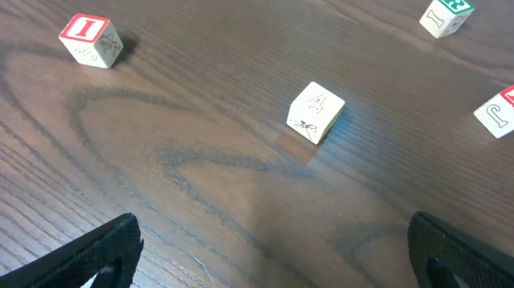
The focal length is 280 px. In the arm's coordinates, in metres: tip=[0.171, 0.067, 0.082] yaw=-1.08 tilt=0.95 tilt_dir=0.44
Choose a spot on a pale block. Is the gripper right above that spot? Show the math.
Pale block: at (89, 37)
Going straight down, the gripper lands at: (260, 261)
Gap right in the image ≈ -0.141 m
Gap up in the image ≈ 0.156 m
Image right, in the arm's axes = (cos(yaw), sin(yaw)) = (cos(-1.08), sin(-1.08)) = (0.471, -0.882)
Image up, in the arm's axes = (-sin(yaw), cos(yaw)) = (0.882, 0.471)
Move = gap right * image right + gap up * image up = -0.141 * (0.471, -0.882) + 0.156 * (0.882, 0.471) = (0.071, 0.198) m
Goal = tip + move = (0.171, 0.067) + (0.071, 0.198) = (0.242, 0.265) m
Distance to move = sqrt(0.071^2 + 0.198^2) = 0.210 m
Lined up (within 0.02 m)? 0.210 >= 0.02, so no
